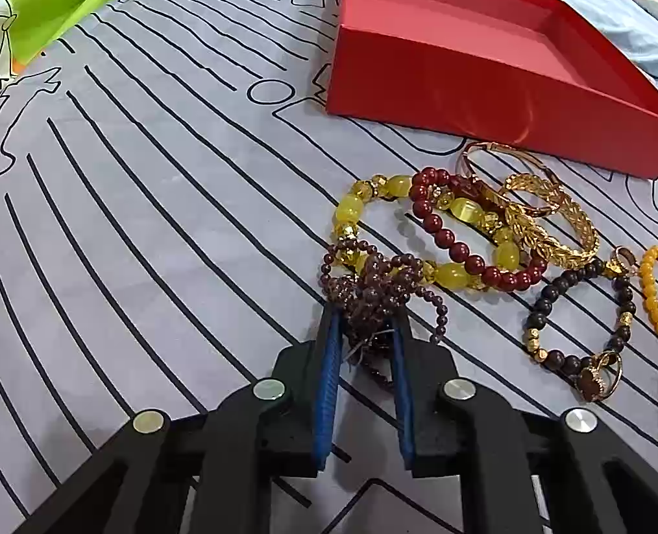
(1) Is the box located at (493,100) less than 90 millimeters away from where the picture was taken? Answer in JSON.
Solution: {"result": false}
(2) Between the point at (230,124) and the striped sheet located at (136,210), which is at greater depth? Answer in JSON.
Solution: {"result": "point at (230,124)"}
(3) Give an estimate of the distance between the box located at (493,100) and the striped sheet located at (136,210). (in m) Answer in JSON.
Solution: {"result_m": 0.172}
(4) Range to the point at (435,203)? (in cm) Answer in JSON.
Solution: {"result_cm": 16.8}
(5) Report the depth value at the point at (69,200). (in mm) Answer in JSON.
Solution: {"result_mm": 140}
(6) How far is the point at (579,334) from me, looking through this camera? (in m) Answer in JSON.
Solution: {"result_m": 0.143}
